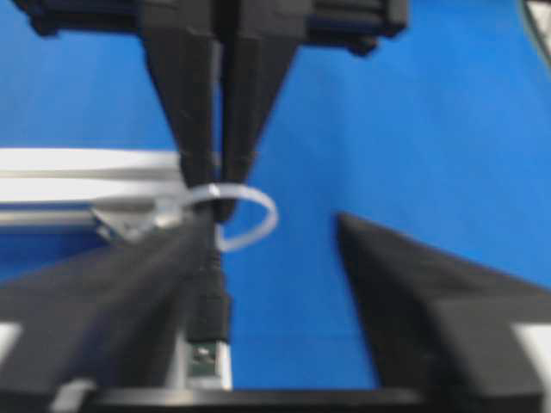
Q1. What's the depth to pixel [143, 126]?
A1. Approximately 0.325m.

Q2. What's the depth to pixel [241, 336]?
A2. Approximately 0.258m.

Q3. What's the depth to pixel [236, 348]?
A3. Approximately 0.255m.

Q4. What's the depth to pixel [410, 179]?
A4. Approximately 0.333m.

Q5. What's the depth to pixel [182, 142]?
A5. Approximately 0.204m.

Q6. What's the depth to pixel [252, 91]?
A6. Approximately 0.197m.

